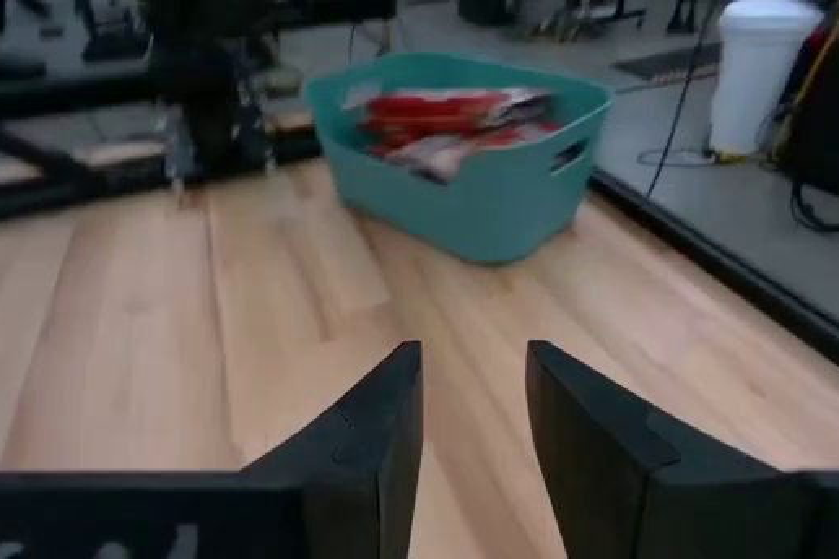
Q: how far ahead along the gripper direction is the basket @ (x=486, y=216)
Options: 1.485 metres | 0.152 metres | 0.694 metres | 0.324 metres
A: 0.324 metres
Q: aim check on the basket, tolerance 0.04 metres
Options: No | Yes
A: No
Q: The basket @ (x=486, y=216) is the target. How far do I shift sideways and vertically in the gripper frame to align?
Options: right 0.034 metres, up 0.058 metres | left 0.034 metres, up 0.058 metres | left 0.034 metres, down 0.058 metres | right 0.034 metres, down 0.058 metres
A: right 0.034 metres, down 0.058 metres
